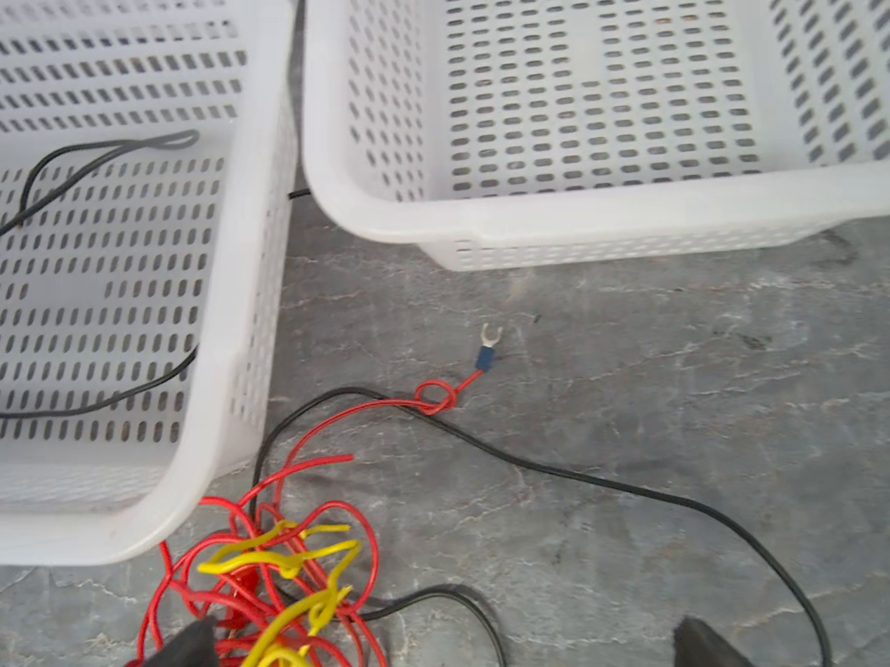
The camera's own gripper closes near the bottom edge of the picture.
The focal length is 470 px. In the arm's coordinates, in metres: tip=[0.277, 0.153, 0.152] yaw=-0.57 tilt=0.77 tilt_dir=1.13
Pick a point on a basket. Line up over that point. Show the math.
Basket: at (543, 116)
Going straight down, the gripper lands at: (477, 578)
Offset right in the image ≈ 0.047 m
Offset up in the image ≈ 0.240 m
Image right, in the arm's axes = (cos(yaw), sin(yaw)) = (cos(-0.57), sin(-0.57)) = (0.842, -0.540)
Image up, in the arm's axes = (-sin(yaw), cos(yaw)) = (0.540, 0.842)
Move = offset right × image right + offset up × image up = 0.047 × (0.842, -0.540) + 0.240 × (0.540, 0.842) = (0.169, 0.177) m
Goal = tip + move = (0.277, 0.153) + (0.169, 0.177) = (0.446, 0.330) m
Distance to move = √(0.169² + 0.177²) = 0.245 m
Lined up to begin with (within 0.02 m)? 0.245 ≥ 0.02, so no
